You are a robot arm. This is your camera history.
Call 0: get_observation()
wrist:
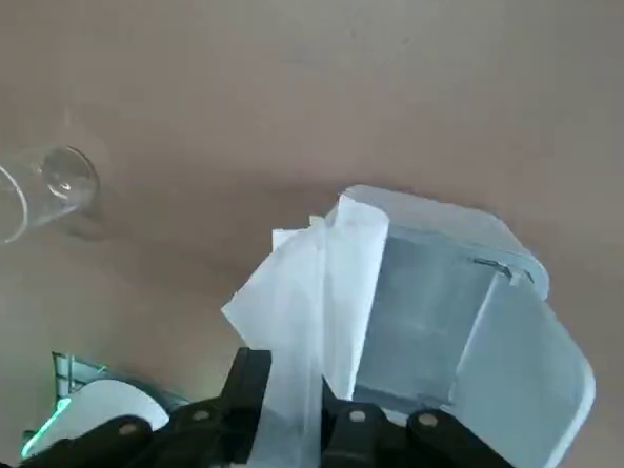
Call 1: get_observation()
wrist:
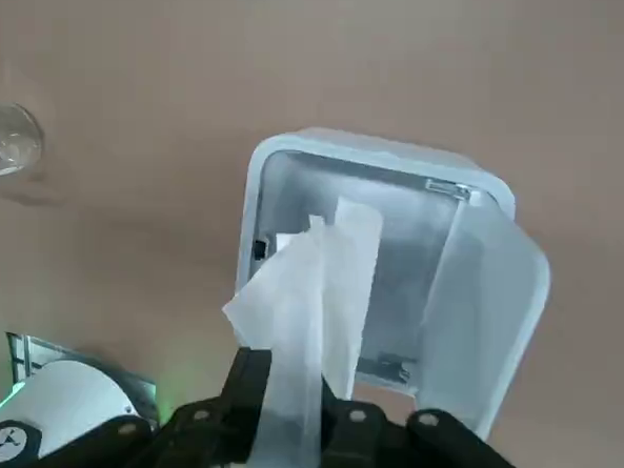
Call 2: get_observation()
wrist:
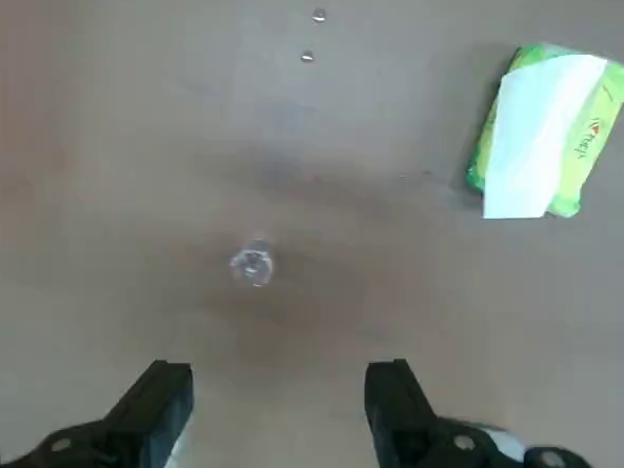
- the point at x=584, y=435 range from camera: 50.0 cm
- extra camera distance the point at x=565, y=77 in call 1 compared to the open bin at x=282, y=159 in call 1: 5.0 cm
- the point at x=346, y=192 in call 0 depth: 34.3 cm
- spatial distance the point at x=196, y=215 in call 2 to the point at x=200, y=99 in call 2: 11.7 cm
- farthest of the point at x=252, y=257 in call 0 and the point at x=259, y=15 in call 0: The point at x=252, y=257 in call 0
